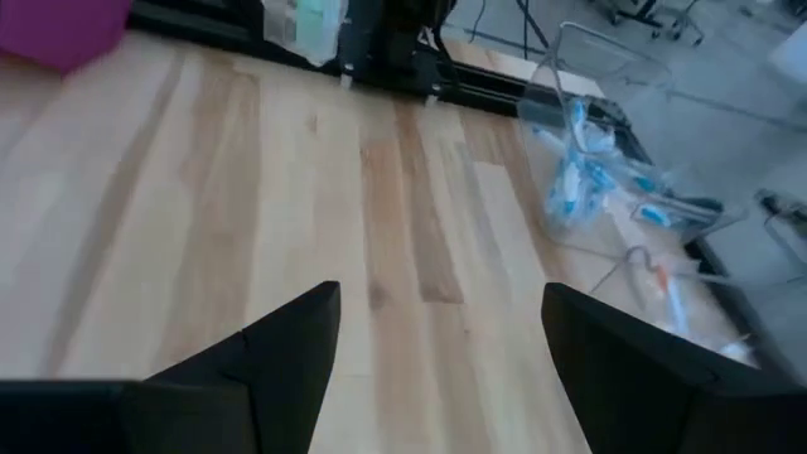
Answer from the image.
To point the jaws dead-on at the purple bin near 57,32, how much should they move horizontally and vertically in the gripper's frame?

11.7in left; 3.5in up

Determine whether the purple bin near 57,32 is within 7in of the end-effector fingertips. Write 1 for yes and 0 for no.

0

